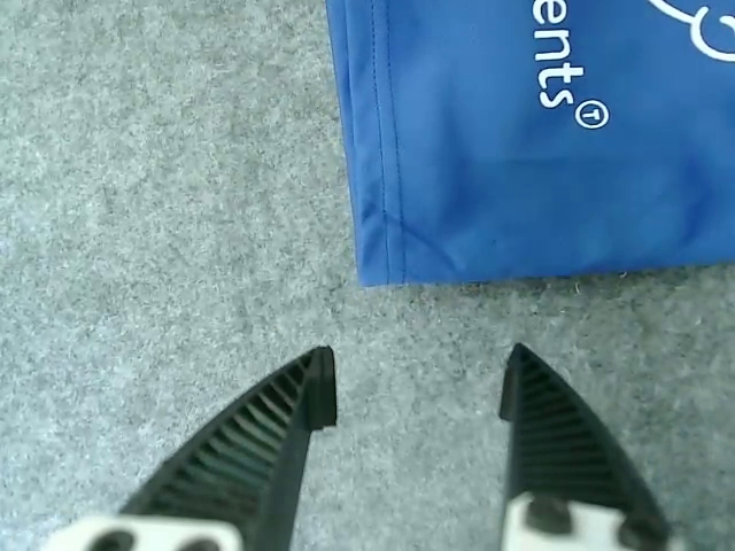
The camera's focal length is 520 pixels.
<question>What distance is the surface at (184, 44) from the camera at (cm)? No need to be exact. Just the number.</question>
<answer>24</answer>
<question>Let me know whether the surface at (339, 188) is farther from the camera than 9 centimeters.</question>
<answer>yes</answer>
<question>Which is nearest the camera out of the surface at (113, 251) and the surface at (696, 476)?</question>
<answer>surface at (696, 476)</answer>
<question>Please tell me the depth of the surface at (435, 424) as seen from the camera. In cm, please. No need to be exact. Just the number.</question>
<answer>22</answer>
